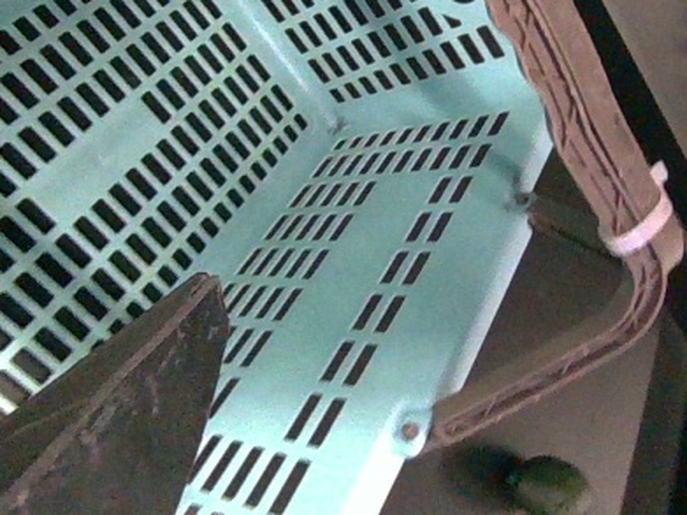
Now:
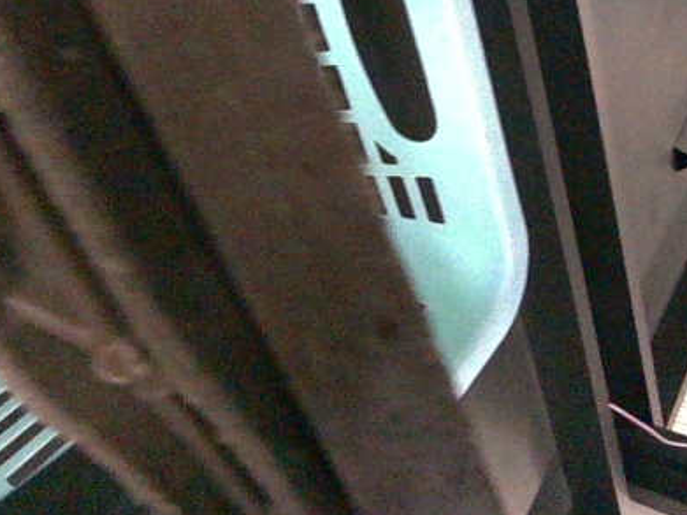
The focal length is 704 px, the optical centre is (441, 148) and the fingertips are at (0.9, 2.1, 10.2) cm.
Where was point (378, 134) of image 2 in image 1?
[443, 8]
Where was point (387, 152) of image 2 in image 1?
[452, 18]
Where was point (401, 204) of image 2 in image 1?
[472, 54]
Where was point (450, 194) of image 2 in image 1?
[500, 30]
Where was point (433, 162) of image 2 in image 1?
[484, 13]
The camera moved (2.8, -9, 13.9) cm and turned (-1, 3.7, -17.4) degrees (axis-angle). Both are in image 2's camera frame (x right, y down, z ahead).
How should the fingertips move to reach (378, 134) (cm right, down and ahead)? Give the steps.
Match in image 1: (443, 8)
Lens distortion: small
Corrected for the turn = (443, 8) rotated by (1, -3.7, 17.4) degrees = (442, -4)
Parallax in y = -4 - 134 = -138 px
Pixels from centre = -4 - 148 = -152 px
Depth = (focal length × move down - pixels from centre × move ahead) / parallax = (704 × (-9) - (-152) × 13.9) / (-138) = (-6336 - (-2112.8)) / (-138) = -4223.2 / (-138) = 30.6 cm
Right of the camera = (x - centre x) × depth / focal length = (378 - 441) × 30.6 / 704 = -2.7 cm
Down from the camera = (y - centre y) × depth / focal length = (134 - 148) × 30.6 / 704 = -0.6 cm
Offset = (right, down, depth) - fingertips = (-2.7, -0.6, 30.6) - (0.9, 2.1, 10.2) = (-3.6, -2.7, 20.4) cm
If I closed now, would that point be between the fingertips? no
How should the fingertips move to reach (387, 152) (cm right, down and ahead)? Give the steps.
Match in image 1: (452, 18)
Lens distortion: small
Corrected for the turn = (452, 18) rotated by (1, -3.7, 17.4) degrees = (448, 8)
Parallax in y = 8 - 152 = -144 px
Pixels from centre = 8 - 148 = -140 px
Depth = (focal length × move down - pixels from centre × move ahead) / parallax = (704 × (-9) - (-140) × 13.9) / (-144) = (-6336 - (-1946)) / (-144) = -4390 / (-144) = 30.5 cm
Right of the camera = (x - centre x) × depth / focal length = (387 - 441) × 30.5 / 704 = -2.3 cm
Down from the camera = (y - centre y) × depth / focal length = (152 - 148) × 30.5 / 704 = 0.2 cm
Offset = (right, down, depth) - fingertips = (-2.3, 0.2, 30.5) - (0.9, 2.1, 10.2) = (-3.2, -1.9, 20.3) cm
If I closed now, would that point be between the fingertips? no
